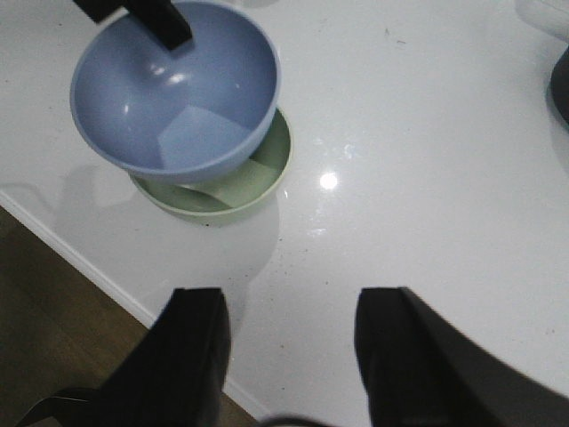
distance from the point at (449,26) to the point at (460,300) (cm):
33.1
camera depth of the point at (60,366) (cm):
100.8
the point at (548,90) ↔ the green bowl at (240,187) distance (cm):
34.9
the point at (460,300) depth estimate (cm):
35.5
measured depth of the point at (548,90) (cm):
47.1
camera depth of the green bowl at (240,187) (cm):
38.9
